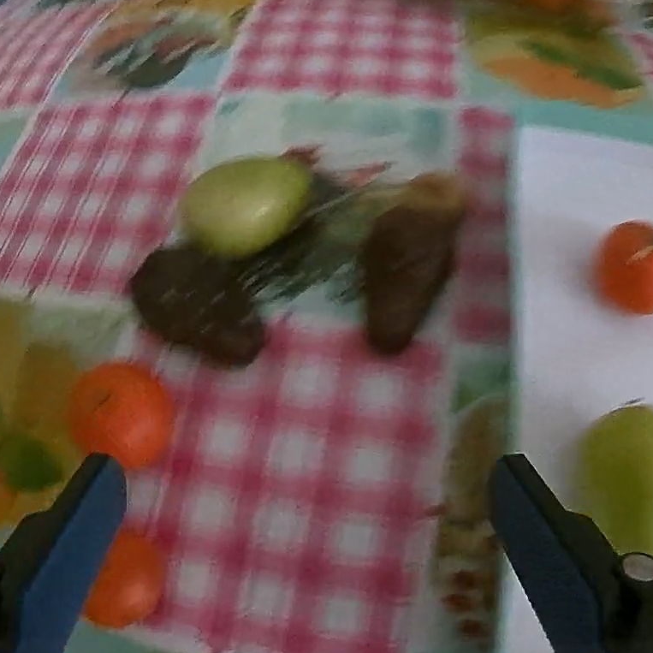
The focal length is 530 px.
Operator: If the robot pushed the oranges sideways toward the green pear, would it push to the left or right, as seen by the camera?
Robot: right
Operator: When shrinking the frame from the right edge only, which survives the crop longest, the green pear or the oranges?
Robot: the oranges
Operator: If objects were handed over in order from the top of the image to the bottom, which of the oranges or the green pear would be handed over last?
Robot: the oranges
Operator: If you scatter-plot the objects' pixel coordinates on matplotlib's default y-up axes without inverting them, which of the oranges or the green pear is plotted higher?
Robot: the oranges
